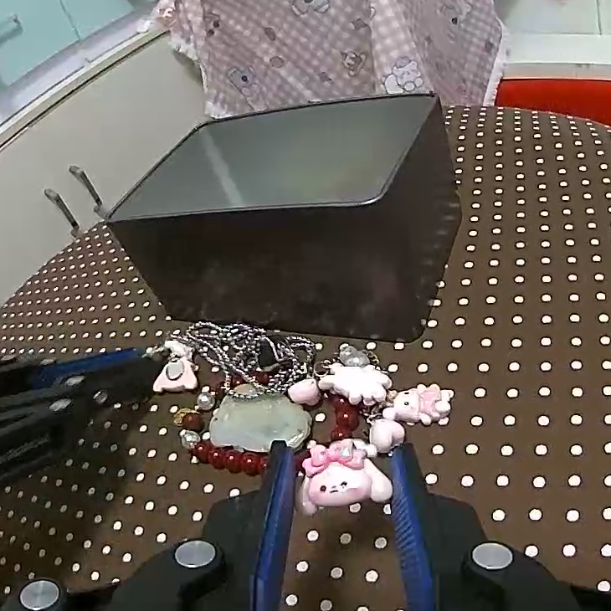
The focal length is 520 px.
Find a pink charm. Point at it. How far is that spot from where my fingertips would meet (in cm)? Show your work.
Where the fingertips would meet: pixel (341, 474), depth ≈ 12.9 cm
Pink charm: pixel (338, 474), depth ≈ 12.3 cm
Forward = object depth - fingertip depth = 12.3 - 12.9 = -0.6 cm
Right of the fingertips ≈ -0.1 cm
Down from the fingertips ≈ -0.2 cm
Distance = √(forward² + right² + down²) = √((-0.6)² + (-0.1)² + (-0.2)²) = 0.6 cm
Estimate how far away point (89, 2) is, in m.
0.841
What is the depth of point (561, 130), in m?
0.287
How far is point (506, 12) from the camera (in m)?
1.315
